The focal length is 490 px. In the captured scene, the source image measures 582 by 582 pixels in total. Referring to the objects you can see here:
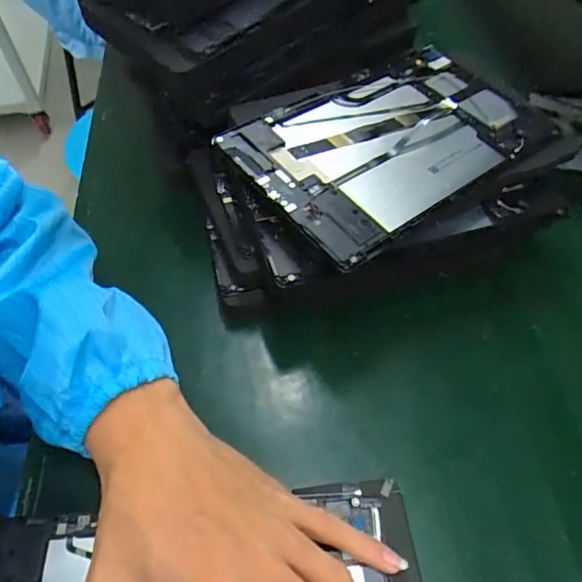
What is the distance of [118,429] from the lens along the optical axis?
0.268 m

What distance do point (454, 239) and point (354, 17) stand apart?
235 millimetres

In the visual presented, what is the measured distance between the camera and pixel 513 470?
1.120ft

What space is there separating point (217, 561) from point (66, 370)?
5.05 inches

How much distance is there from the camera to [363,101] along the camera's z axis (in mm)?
410

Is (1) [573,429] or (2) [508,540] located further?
(1) [573,429]

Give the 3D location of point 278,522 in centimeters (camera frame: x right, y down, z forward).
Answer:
(-0.7, 12.6, 26.6)

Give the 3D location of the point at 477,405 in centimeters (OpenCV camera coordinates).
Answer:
(13.9, 8.5, 36.3)

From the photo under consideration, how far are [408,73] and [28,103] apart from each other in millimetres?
1548

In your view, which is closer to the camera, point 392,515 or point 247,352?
point 392,515

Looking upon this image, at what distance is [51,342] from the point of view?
27.1 cm

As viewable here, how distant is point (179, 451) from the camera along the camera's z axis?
26.7cm

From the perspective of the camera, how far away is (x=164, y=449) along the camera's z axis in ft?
0.870

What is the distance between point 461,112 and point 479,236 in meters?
0.109

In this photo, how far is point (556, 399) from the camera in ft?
1.198

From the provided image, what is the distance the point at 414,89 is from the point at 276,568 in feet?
1.231

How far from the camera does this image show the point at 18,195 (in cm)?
35.4

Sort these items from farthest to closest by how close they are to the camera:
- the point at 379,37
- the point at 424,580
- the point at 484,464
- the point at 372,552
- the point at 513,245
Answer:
the point at 379,37 → the point at 513,245 → the point at 484,464 → the point at 424,580 → the point at 372,552

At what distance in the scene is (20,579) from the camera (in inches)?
10.90

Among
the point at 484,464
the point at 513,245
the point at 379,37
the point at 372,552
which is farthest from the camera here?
the point at 379,37

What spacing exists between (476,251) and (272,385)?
19.0cm

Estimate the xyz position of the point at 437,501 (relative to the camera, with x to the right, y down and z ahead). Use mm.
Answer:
(100, 145, 334)

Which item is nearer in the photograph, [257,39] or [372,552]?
[372,552]
